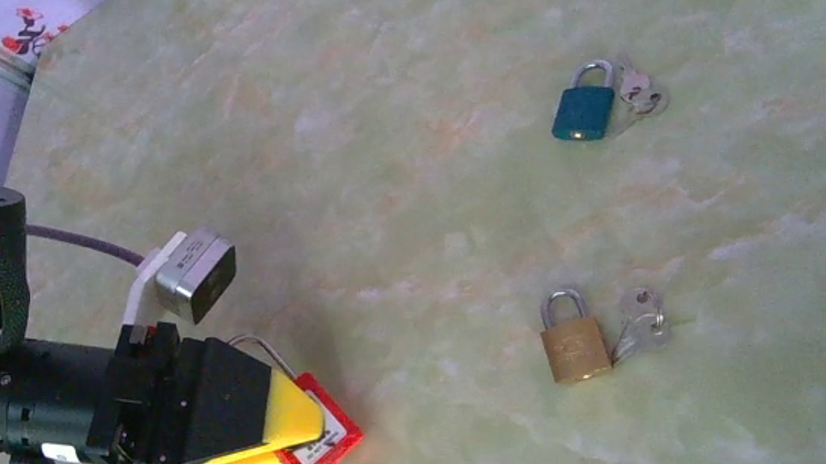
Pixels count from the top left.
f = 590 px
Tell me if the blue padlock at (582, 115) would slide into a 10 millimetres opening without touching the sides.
nope
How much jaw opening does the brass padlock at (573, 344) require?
Roughly 25 millimetres.
